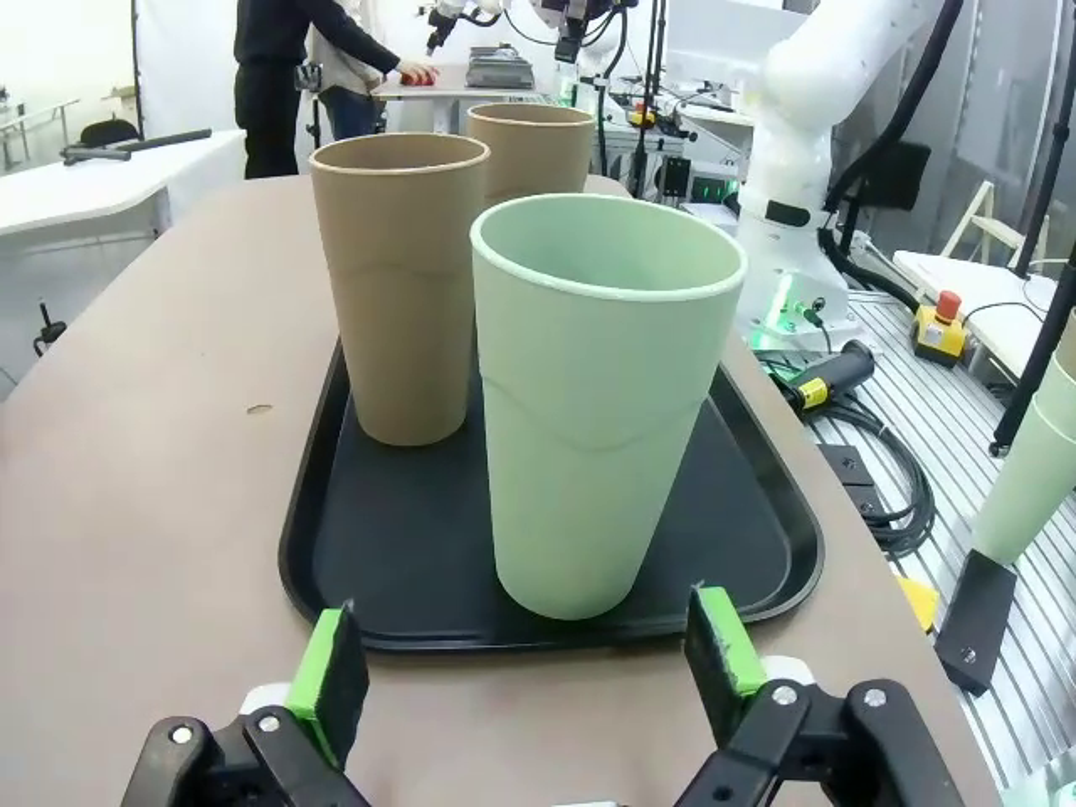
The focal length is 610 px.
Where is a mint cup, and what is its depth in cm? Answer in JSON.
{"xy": [607, 295], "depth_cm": 14.8}
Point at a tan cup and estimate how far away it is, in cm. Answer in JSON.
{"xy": [397, 197], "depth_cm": 24.0}
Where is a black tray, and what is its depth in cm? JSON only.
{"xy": [409, 555], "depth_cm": 27.5}
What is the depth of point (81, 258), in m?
1.090
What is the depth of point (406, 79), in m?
1.972
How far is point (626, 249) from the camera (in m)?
0.221
